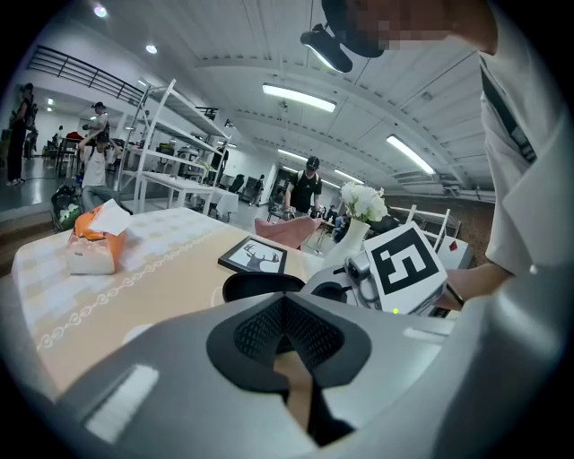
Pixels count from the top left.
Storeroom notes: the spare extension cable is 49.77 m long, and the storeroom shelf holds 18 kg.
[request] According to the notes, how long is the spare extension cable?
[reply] The spare extension cable is 49.77 m long.
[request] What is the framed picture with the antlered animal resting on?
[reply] It is resting on the table covered with a cloth.
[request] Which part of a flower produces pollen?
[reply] The anther (part of the stamen)
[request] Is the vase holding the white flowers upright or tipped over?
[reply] Upright
[request] How far would I have to move to get from the surface at (x=236, y=143) to the spot at (x=261, y=285) in a straight line (m)?
[reply] ~6.11 meters
[request] What's the camera's distance to the spot at (x=261, y=285) (m)?
[reply] Looks like 0.25 meters.
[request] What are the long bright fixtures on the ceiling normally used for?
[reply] They are used to light up the room.
